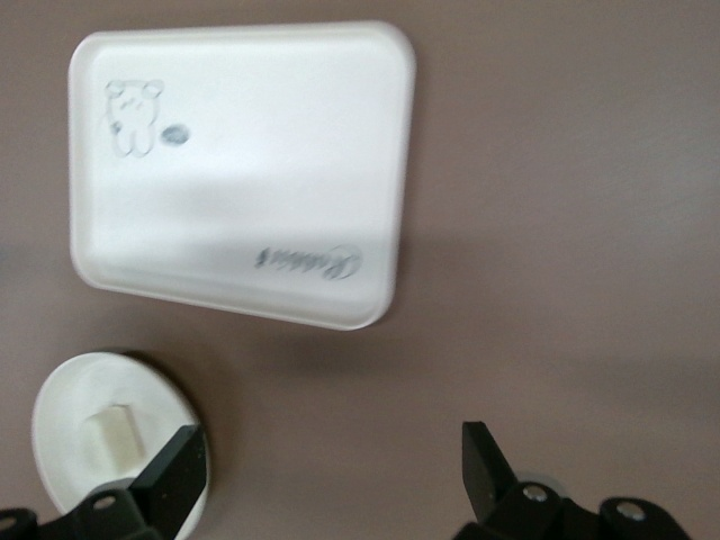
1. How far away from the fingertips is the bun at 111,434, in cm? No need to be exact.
33
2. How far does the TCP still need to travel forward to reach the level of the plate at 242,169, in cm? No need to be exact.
20
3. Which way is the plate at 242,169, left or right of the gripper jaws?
left
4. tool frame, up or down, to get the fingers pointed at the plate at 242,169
up
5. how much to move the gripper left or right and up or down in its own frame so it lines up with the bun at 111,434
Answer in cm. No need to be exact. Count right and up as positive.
-22, -12
